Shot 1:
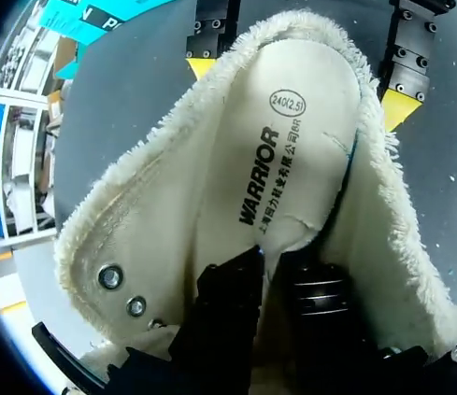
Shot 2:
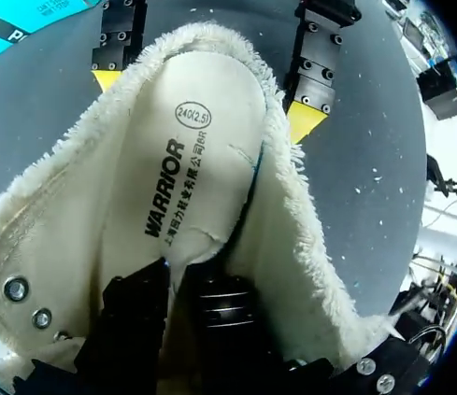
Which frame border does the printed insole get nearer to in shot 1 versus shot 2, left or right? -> Right.
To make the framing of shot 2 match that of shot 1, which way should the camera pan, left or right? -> Left.
